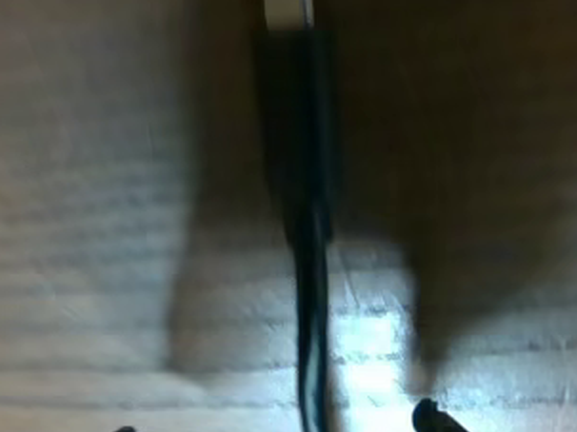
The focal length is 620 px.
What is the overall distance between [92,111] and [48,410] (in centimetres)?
6.0

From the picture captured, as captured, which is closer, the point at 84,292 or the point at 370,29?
the point at 370,29

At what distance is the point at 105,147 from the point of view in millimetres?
92

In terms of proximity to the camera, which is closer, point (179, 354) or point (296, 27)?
point (296, 27)

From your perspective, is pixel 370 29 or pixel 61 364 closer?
pixel 370 29

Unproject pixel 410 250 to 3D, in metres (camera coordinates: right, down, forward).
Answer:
(0.018, 0.005, 0.092)

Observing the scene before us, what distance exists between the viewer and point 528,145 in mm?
85

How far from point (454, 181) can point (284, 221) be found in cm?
2.5

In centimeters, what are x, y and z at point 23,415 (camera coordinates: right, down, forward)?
(-5.2, 3.9, 11.6)

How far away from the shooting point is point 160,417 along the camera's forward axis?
11.1 centimetres

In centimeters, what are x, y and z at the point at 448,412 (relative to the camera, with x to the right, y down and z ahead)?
(2.7, 3.3, 10.3)

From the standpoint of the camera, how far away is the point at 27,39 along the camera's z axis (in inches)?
3.44

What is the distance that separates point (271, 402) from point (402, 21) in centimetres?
6.5

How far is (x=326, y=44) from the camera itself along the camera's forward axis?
83 millimetres

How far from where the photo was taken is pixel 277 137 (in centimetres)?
8.8

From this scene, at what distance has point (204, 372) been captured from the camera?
0.348 ft

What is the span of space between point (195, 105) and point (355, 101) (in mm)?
22

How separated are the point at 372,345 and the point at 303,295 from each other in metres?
0.014

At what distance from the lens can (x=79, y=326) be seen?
0.106 metres

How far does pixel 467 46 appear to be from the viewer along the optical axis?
0.081 metres

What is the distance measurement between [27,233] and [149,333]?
2.6cm
